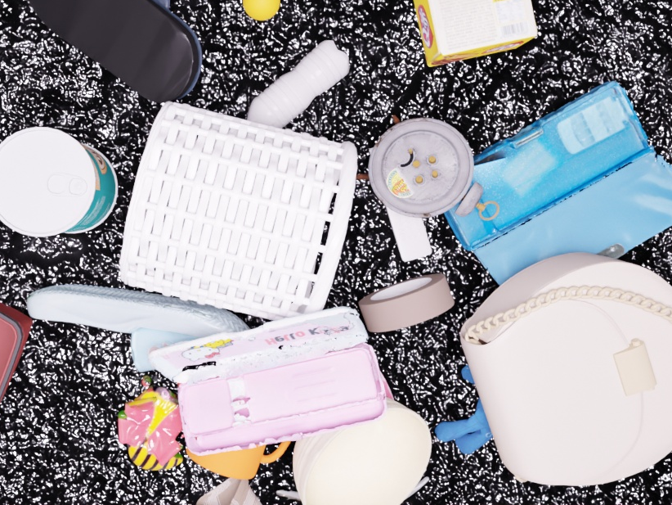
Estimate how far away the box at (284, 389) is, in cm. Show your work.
Edges: (178, 405), (376, 359)
Real size ≈ 18.8 cm
Size in the image = √((376 − 178)² + (405 − 359)²) = 203 px
Focal length ≈ 750 px
Depth = focal length × real size ÷ size in the image = 750 × 18.8 ÷ 203 = 69.5 cm
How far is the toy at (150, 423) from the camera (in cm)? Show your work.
Edges: (149, 377), (149, 470)
Real size ≈ 10.0 cm
Size in the image = 470 − 377 = 93 px
Depth = focal length × real size ÷ size in the image = 750 × 10.0 ÷ 93 = 80.6 cm
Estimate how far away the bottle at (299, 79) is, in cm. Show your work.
Edges: (257, 123), (343, 50)
Real size ≈ 12.0 cm
Size in the image = √((343 − 257)² + (123 − 50)²) = 113 px
Depth = focal length × real size ÷ size in the image = 750 × 12.0 ÷ 113 = 79.6 cm
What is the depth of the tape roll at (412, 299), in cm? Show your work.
Edges: (363, 319), (450, 290)
Real size ≈ 9.6 cm
Size in the image = √((450 − 363)² + (319 − 290)²) = 92 px
Depth = focal length × real size ÷ size in the image = 750 × 9.6 ÷ 92 = 78.3 cm
